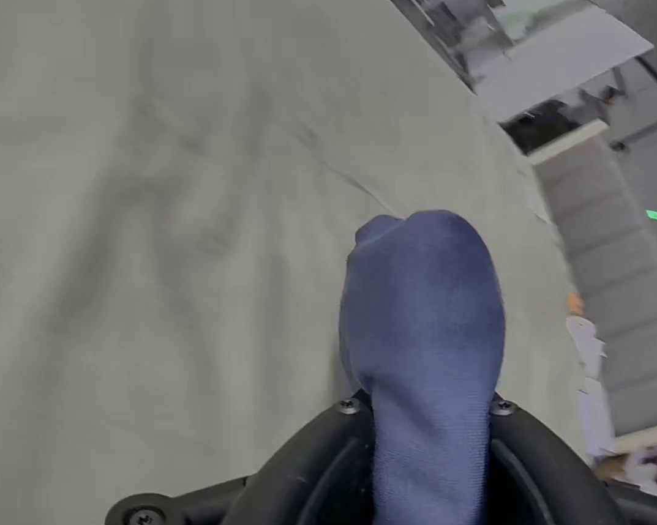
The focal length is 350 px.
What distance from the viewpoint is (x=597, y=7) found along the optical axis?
7.050 feet

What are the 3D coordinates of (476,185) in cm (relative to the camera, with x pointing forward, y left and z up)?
(63.3, -28.8, 15.4)

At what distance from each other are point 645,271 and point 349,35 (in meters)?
1.09

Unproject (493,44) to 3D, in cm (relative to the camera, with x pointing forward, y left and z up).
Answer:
(326.1, -182.2, 263.0)

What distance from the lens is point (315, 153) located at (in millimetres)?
329

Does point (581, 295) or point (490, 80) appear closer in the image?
point (581, 295)

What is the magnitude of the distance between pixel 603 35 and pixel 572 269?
2795 mm

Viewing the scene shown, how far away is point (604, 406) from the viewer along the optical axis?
744 millimetres

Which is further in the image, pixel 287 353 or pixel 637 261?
pixel 637 261

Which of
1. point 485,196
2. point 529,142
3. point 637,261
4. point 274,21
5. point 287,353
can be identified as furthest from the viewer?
point 529,142

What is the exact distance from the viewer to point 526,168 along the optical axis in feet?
3.77

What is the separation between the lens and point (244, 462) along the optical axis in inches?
7.21

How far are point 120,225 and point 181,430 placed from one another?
11.6cm

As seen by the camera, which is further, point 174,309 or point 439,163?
point 439,163

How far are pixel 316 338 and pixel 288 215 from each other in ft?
0.32

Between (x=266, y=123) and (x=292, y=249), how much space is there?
0.12 metres

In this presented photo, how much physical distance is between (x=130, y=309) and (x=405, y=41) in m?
0.79

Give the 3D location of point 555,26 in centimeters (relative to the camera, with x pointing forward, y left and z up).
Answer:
(253.9, -223.0, 253.8)

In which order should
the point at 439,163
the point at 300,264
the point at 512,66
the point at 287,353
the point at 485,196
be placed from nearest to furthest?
the point at 287,353, the point at 300,264, the point at 439,163, the point at 485,196, the point at 512,66

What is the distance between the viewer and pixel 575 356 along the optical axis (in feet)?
2.31

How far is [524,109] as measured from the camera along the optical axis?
7.938ft

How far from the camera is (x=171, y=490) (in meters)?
0.15

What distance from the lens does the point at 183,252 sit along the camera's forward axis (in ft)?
0.69
